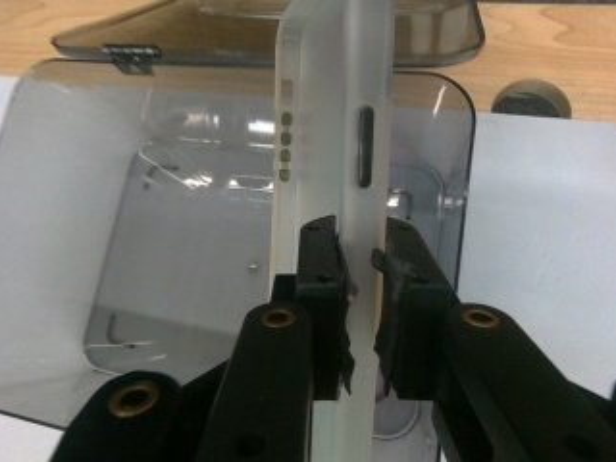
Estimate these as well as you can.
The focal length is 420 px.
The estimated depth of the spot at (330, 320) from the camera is 7.8 cm.
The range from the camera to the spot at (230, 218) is 28.5 cm.
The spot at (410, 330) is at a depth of 7.6 cm.
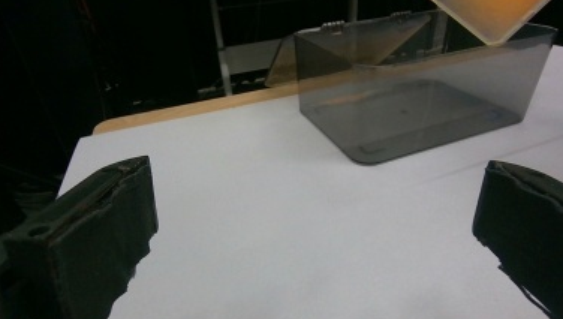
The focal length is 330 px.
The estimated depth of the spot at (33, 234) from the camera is 5.7 cm.
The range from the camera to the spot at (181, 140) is 39.2 cm.
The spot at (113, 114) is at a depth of 155.8 cm.
